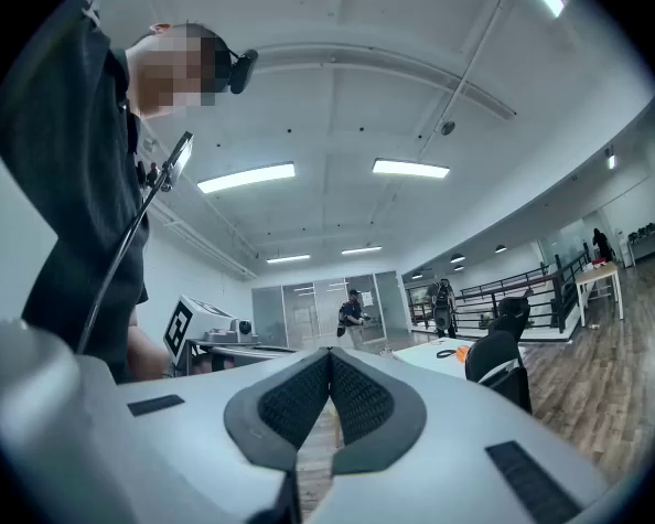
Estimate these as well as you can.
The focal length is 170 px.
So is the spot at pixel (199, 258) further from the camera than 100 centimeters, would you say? yes
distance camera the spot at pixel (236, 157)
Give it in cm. Estimated at 223.3 centimeters.
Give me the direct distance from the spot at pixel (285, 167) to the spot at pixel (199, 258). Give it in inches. Approximately 119.0 inches.
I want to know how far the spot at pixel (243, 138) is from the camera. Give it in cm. 195.9 centimeters from the camera.
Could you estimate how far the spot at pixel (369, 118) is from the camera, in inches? The spot at pixel (369, 118) sits about 77.0 inches away.
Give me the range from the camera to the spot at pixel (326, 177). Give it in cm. Close to 306.9 centimeters.
